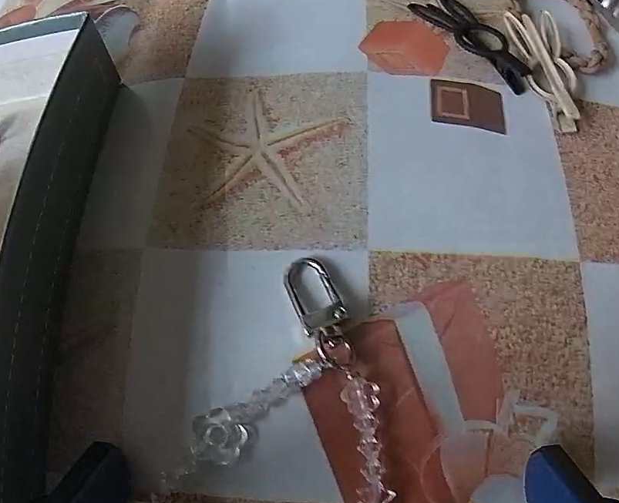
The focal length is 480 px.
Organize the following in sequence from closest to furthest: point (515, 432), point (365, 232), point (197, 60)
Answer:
1. point (515, 432)
2. point (365, 232)
3. point (197, 60)

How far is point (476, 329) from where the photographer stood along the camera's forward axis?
0.119 meters

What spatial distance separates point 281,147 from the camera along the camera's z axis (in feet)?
0.471

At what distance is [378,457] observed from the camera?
107 millimetres

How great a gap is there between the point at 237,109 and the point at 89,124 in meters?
0.049

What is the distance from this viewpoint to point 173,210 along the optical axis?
0.449ft

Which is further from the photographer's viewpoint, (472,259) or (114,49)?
(114,49)

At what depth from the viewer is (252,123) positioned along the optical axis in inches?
5.82

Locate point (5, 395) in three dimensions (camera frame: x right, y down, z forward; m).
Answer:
(-0.074, 0.032, 0.093)

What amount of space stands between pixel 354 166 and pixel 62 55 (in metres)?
0.110

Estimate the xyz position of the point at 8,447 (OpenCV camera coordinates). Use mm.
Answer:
(-74, 45, 92)

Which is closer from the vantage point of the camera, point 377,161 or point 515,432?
point 515,432

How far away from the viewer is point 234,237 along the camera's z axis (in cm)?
13.2

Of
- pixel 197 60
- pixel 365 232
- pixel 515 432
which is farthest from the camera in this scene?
pixel 197 60

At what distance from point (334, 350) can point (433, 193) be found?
0.055 meters

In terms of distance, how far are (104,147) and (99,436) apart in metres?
0.093

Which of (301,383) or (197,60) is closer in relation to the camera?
(301,383)

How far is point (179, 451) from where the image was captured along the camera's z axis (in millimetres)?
110

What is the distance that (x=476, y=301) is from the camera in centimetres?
12.2

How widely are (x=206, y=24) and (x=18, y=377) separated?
142 millimetres

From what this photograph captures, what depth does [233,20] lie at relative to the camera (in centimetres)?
17.0

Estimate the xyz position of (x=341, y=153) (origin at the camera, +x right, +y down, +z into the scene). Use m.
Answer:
(0.010, -0.030, 0.141)
